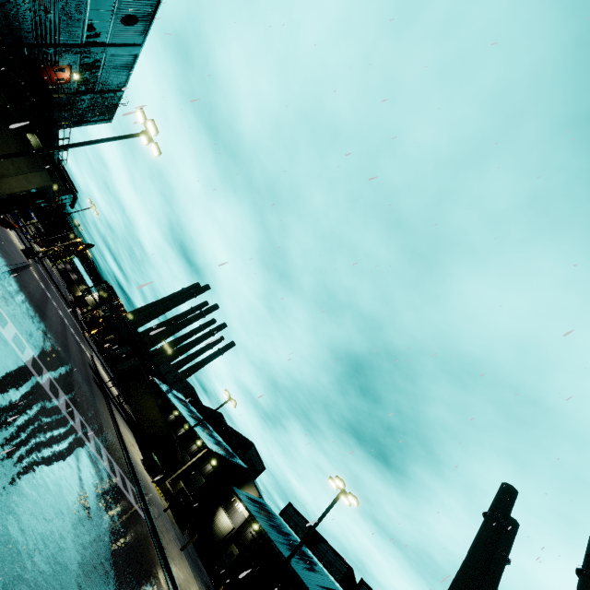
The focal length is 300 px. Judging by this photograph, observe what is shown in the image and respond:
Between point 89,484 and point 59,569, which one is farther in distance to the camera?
point 89,484

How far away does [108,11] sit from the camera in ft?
61.4

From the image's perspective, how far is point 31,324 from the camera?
1869cm

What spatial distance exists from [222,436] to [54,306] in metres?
28.1

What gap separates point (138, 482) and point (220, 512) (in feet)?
60.3

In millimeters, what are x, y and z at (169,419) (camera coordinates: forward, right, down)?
(48094, -20515, 20365)

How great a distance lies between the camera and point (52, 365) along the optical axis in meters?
17.4

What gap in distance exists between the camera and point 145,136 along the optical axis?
56.6ft

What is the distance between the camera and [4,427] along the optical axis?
7.93 meters

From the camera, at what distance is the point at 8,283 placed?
1945cm

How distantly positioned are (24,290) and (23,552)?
24.6 meters

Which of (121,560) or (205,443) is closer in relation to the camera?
(121,560)

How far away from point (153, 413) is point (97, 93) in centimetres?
3424

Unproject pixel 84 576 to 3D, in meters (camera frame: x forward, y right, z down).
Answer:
(7.36, -5.26, 7.03)

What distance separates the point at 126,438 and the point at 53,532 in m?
23.1

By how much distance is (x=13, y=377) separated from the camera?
10617mm

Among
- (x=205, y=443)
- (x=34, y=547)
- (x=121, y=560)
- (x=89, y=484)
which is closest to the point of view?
(x=34, y=547)

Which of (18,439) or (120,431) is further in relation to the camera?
(120,431)

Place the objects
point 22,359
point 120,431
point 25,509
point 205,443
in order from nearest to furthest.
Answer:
1. point 25,509
2. point 22,359
3. point 120,431
4. point 205,443

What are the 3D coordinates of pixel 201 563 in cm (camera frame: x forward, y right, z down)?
(2656, -843, 2420)

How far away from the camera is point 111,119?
115 ft

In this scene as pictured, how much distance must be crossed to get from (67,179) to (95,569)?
315 ft

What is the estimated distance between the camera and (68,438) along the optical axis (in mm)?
12484
